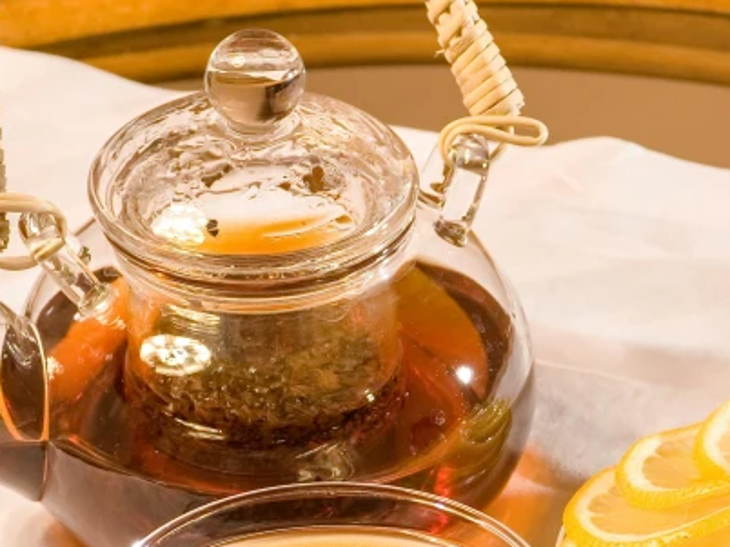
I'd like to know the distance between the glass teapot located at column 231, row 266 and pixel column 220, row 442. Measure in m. 0.047
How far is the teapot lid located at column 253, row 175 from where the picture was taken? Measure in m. 0.649
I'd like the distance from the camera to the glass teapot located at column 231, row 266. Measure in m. 0.626
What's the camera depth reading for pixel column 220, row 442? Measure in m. 0.645
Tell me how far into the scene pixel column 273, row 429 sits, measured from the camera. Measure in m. 0.643
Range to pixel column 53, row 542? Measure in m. 0.703
